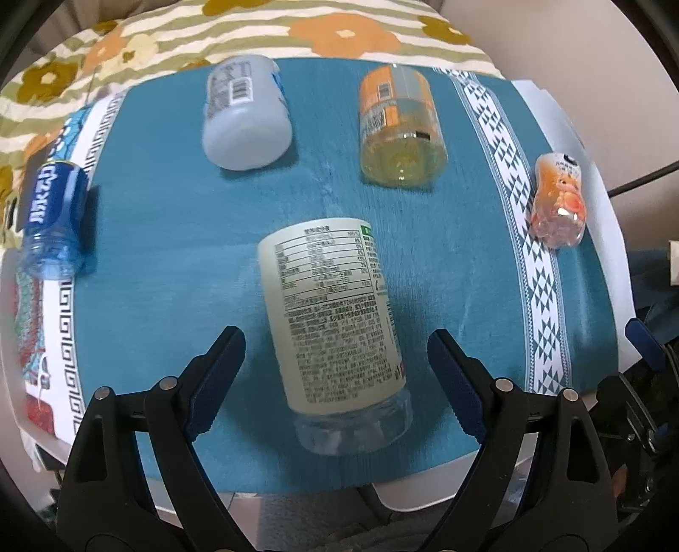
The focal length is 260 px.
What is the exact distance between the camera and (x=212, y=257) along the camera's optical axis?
6.41 inches

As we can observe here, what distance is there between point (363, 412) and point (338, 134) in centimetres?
19.4

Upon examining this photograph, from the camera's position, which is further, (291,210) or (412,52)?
(412,52)

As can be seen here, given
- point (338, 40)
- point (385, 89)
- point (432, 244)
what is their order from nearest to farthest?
1. point (385, 89)
2. point (432, 244)
3. point (338, 40)

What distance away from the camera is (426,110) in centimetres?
14.4

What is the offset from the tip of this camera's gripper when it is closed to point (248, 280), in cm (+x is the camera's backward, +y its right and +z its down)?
(-3.2, -5.8, -2.2)

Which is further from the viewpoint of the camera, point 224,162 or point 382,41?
point 382,41

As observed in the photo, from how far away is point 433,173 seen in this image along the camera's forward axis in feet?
0.563

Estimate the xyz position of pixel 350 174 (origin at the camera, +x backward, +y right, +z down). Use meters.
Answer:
(-0.189, 0.009, -0.064)

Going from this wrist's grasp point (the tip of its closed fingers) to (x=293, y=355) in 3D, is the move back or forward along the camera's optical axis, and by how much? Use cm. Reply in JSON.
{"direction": "back", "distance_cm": 2.6}

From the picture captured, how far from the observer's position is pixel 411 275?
17.8cm

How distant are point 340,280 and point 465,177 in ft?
0.556

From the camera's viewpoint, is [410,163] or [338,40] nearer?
[410,163]

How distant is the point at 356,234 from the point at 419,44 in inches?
29.38

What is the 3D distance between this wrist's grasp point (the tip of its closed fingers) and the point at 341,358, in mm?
31

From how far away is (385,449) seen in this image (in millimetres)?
146

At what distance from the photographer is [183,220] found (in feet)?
0.543

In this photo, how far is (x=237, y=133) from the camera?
0.448 feet

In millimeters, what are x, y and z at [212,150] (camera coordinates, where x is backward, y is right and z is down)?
(-143, -80, -70)

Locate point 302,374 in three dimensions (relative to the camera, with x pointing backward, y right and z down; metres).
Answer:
(-0.101, -0.015, 0.048)

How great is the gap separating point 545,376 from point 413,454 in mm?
148

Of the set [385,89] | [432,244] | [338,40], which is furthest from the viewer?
[338,40]

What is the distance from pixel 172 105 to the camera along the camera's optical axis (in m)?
0.187

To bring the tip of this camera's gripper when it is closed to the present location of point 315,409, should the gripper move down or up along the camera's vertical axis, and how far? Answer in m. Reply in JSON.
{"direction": "down", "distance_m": 0.028}

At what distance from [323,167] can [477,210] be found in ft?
0.434

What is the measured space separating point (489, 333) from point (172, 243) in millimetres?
247

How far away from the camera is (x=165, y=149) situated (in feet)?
0.577
